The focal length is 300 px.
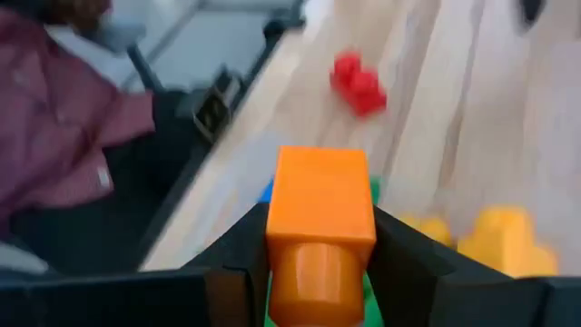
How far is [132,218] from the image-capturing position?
0.564m

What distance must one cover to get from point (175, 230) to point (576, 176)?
1.098ft

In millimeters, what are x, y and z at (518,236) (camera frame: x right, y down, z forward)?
(111, 35, 142)

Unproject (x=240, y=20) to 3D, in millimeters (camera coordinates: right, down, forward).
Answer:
(-338, -946, 1904)

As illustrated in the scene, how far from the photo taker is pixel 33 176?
0.521 m

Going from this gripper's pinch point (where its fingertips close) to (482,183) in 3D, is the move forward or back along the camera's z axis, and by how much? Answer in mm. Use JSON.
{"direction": "forward", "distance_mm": 121}

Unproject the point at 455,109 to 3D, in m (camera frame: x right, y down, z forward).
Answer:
(0.152, -0.052, 0.270)

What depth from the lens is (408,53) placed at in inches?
12.68

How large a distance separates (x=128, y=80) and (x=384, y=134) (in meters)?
2.043

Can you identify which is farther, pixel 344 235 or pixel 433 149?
pixel 433 149

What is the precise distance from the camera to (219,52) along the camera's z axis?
1789 millimetres

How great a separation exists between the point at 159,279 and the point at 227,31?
209.3 cm

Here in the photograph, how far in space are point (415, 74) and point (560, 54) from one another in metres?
0.127

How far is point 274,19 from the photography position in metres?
0.404

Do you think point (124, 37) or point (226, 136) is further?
point (124, 37)

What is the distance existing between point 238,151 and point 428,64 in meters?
0.221

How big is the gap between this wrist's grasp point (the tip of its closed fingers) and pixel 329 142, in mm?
185

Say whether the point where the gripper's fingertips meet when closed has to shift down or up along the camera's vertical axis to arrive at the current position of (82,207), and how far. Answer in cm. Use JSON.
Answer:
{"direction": "down", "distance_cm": 6.4}

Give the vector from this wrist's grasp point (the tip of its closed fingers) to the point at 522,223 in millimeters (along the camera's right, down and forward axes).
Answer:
(108, 12, 39)

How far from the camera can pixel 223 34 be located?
1884 millimetres

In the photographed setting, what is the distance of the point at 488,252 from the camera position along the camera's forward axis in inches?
5.63

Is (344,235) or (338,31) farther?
(338,31)

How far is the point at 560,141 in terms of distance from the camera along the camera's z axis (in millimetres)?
232

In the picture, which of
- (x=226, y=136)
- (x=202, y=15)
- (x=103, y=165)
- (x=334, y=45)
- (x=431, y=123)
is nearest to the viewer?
(x=431, y=123)

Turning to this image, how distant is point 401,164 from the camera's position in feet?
0.841

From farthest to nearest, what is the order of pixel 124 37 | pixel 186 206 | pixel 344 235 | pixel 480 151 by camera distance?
pixel 124 37, pixel 186 206, pixel 480 151, pixel 344 235

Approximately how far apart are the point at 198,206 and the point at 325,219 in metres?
0.231
